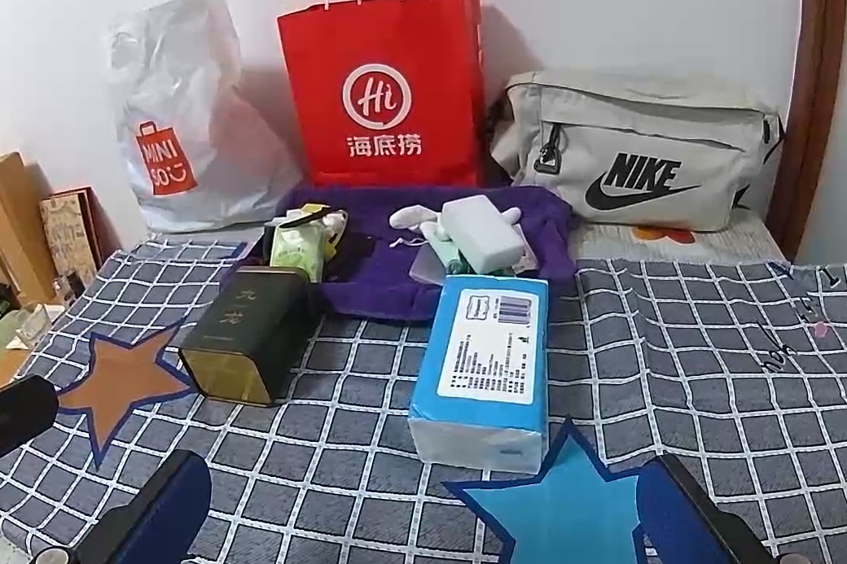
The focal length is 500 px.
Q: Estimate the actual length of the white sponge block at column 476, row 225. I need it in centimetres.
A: 8.8 centimetres
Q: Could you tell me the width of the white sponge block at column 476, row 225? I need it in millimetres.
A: 55 millimetres
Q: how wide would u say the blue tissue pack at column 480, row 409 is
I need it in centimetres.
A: 8.9 centimetres
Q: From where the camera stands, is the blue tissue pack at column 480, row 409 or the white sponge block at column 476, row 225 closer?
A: The blue tissue pack
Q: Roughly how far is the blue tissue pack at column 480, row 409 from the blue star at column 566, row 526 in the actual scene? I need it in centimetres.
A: 9.9 centimetres
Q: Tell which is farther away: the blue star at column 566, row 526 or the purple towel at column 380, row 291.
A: The purple towel
